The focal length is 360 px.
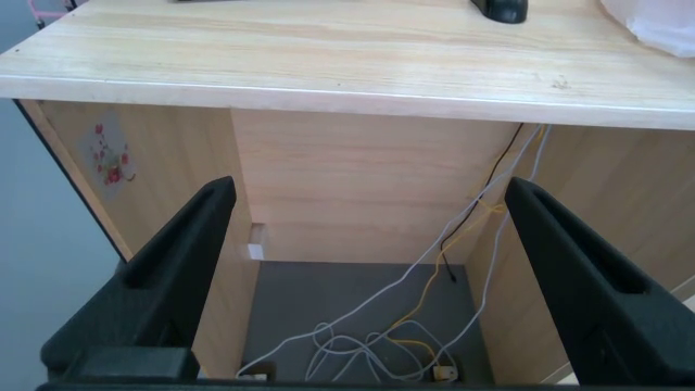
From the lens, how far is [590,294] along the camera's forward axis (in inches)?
3.44

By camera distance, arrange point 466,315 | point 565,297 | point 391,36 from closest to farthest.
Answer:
point 565,297
point 391,36
point 466,315

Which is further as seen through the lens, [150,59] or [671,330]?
[150,59]

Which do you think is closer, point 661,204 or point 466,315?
point 661,204

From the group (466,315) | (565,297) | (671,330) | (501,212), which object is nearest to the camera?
(671,330)

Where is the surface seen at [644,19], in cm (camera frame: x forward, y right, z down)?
(37.3, 31.2, -19.4)

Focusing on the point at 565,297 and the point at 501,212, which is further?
the point at 501,212

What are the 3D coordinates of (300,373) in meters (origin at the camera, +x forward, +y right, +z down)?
(1.046, -0.136, 0.495)

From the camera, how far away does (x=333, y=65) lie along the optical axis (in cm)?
30.4

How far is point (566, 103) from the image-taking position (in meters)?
0.29

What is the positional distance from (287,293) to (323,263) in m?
0.16

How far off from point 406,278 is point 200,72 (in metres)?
1.08

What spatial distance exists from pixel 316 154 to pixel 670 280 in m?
0.74

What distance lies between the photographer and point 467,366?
108.8cm

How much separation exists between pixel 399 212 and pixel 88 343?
105.6cm

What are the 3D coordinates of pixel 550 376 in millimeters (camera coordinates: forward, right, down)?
(822, 469, 398)

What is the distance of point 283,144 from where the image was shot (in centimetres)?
90.7

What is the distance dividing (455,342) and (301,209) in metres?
0.64

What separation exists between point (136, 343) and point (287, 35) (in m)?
0.33

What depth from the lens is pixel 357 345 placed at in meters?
1.10

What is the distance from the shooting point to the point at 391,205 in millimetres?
1078

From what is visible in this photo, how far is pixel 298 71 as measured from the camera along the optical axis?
293mm

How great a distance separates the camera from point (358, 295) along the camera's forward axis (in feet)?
3.92
